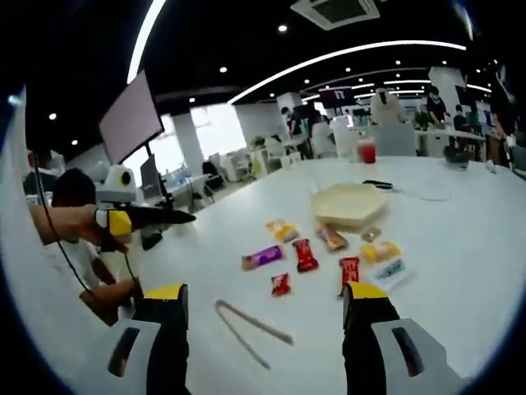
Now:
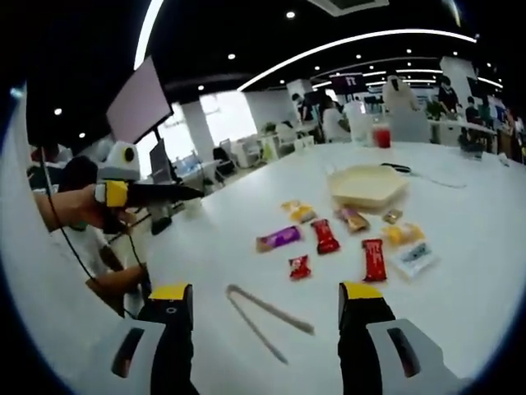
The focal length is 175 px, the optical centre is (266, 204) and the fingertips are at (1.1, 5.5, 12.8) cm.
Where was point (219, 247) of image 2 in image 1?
[208, 264]
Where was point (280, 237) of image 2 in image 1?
[264, 256]
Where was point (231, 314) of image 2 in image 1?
[220, 327]
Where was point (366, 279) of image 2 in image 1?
[341, 295]
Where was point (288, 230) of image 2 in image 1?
[272, 249]
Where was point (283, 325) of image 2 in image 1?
[266, 336]
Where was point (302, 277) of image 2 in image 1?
[282, 294]
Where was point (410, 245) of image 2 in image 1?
[386, 262]
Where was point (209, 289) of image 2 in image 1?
[199, 303]
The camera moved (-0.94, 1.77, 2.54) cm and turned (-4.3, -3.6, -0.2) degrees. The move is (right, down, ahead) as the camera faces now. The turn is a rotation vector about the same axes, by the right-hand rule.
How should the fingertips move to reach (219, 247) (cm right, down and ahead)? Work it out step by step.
Same point in image 1: (208, 264)
Lens distortion: small
With the camera's turn undone = (208, 264) rotated by (4.3, 3.6, 0.2) degrees = (221, 249)
Parallax in x = 221 - 219 = 2 px, too small to triangulate
Estimated depth ~ 36.6 cm
Right of the camera ~ -10.3 cm
Down from the camera ~ 9.5 cm
Offset = (right, down, depth) - fingertips = (-10.3, 9.5, 36.6) - (1.1, 5.5, 12.8) = (-11.4, 4.0, 23.8) cm
Is that point where the fingertips would close? no
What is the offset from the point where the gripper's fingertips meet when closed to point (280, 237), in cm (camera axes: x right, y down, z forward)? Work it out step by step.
Same point in image 1: (264, 256)
Lens distortion: small
With the camera's turn undone = (264, 256) rotated by (4.3, 3.6, 0.2) degrees = (275, 242)
Parallax in x = 275 - 280 = -5 px, too small to triangulate
Estimated depth ~ 31.2 cm
Right of the camera ~ 2.6 cm
Down from the camera ~ 6.0 cm
Offset = (right, down, depth) - fingertips = (2.6, 6.0, 31.2) - (1.1, 5.5, 12.8) = (1.5, 0.5, 18.4) cm
Is that point where the fingertips would close? no
